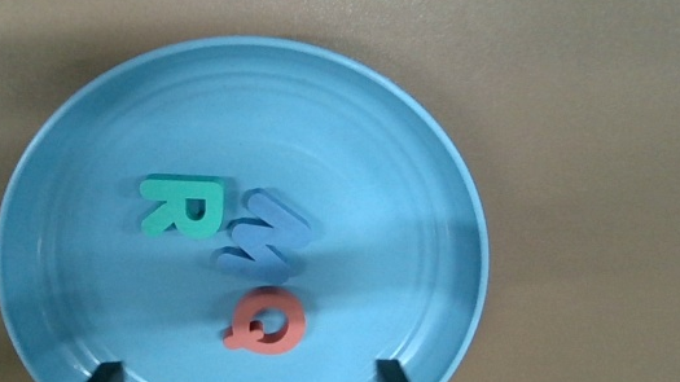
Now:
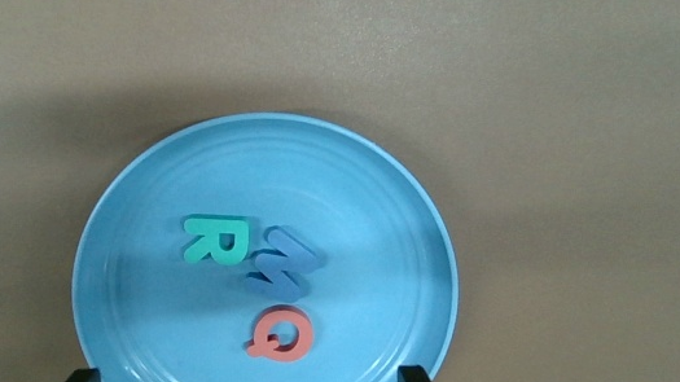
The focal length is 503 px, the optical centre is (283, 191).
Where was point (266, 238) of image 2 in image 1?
[245, 205]
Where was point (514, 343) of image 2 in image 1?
[546, 328]
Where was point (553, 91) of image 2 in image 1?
[617, 14]
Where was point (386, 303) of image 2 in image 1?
[395, 283]
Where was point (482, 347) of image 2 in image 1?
[507, 333]
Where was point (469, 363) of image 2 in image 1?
[491, 351]
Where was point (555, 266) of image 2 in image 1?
[601, 236]
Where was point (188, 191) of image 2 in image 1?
[144, 143]
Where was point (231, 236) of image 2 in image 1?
[200, 202]
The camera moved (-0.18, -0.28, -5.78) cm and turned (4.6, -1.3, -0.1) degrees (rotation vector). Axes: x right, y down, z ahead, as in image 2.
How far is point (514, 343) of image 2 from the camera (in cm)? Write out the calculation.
Same point in image 1: (546, 328)
Lens distortion: small
With the camera's turn undone = (546, 328) rotated by (-4.6, 1.3, 0.1) degrees = (568, 375)
Disparity in x = 568 − 514 = 54 px
Pixels from centre = 568 − 283 = 285 px
Depth = (focal length × move right − pixels from centre × move ahead) / disparity = (503 × (-0.18) − 285 × (-5.78)) / 54 = (-90.54 − (-1647.3)) / 54 = 1556.76 / 54 = 28.8 cm
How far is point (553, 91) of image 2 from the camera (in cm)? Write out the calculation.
Same point in image 1: (617, 14)
Lens distortion: small
With the camera's turn undone = (617, 14) rotated by (-4.6, 1.3, 0.1) degrees = (625, 56)
Disparity in x = 625 − 553 = 72 px
Pixels from centre = 625 − 283 = 342 px
Depth = (focal length × move right − pixels from centre × move ahead) / disparity = (503 × (-0.18) − 342 × (-5.78)) / 72 = (-90.54 − (-1976.76)) / 72 = 1886.22 / 72 = 26.2 cm
